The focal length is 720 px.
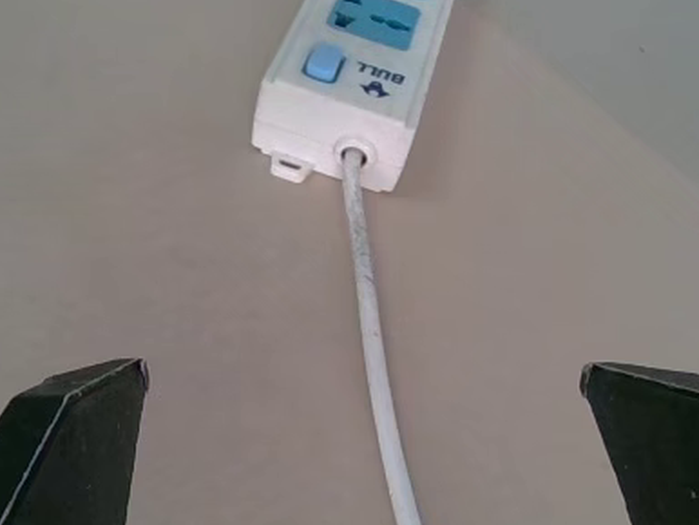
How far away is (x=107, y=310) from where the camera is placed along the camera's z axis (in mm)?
241

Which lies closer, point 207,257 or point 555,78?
point 207,257

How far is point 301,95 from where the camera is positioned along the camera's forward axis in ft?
0.841

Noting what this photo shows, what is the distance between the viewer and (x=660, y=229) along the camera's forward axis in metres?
0.330

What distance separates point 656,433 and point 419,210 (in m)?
0.221

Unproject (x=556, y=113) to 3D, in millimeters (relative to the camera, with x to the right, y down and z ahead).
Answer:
(101, -73, 360)

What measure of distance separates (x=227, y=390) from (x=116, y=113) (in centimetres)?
13.8

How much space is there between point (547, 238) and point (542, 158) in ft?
0.154

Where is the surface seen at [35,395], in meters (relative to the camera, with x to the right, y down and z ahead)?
(-0.033, 0.014, 0.073)

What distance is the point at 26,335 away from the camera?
22.6 centimetres

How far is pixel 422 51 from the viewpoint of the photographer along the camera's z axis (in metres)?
0.287

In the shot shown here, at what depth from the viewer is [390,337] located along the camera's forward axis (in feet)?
0.867

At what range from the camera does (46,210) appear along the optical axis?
26.0 cm

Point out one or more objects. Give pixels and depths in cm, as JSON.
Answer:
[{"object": "strip", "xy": [368, 13], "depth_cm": 29.2}]

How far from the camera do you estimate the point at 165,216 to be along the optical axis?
27.3 centimetres

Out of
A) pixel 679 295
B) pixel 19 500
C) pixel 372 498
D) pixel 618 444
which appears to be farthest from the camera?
pixel 679 295

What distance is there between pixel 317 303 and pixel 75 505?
196 mm

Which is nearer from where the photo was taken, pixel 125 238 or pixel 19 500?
pixel 19 500
